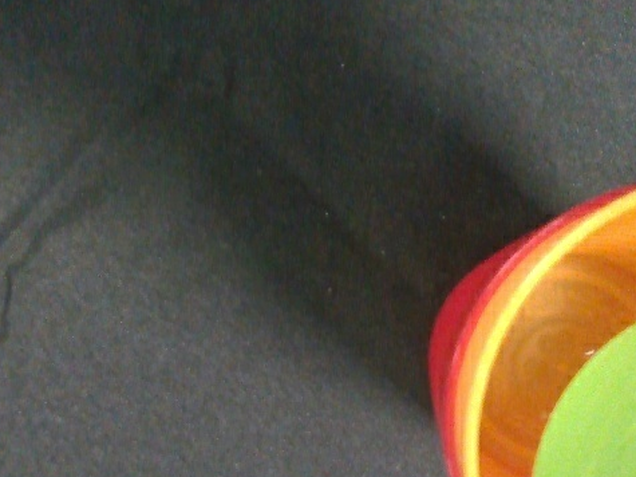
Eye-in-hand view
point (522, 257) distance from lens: 0.124 metres
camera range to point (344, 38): 0.215 metres
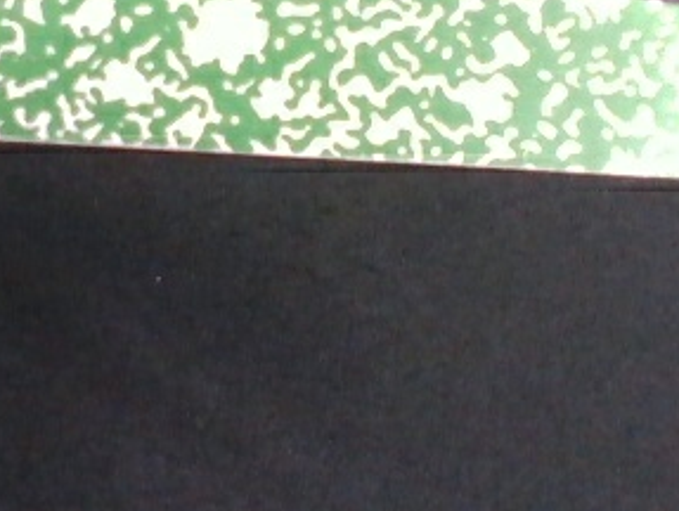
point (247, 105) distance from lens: 0.220 metres
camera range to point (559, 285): 0.233 metres
